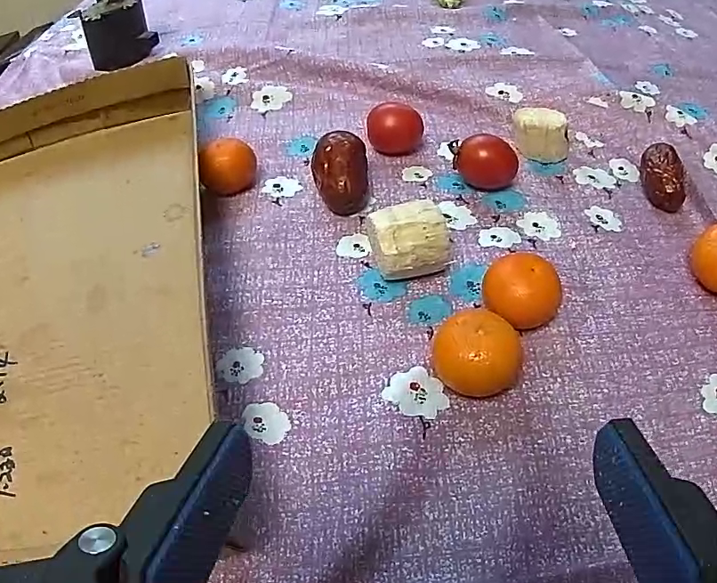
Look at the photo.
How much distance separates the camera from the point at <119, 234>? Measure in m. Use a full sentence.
The distance from the camera to the point at <119, 234> is 0.275 m.
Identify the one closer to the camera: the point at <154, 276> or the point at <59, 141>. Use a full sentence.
Depth-wise, of the point at <154, 276> and the point at <59, 141>, the nearer is the point at <154, 276>.
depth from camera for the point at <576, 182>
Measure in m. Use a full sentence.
The distance between the lens and the point at <576, 182> is 0.292 m.
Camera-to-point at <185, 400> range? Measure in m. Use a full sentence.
The distance between the camera and the point at <185, 400> comes out to 0.211 m.
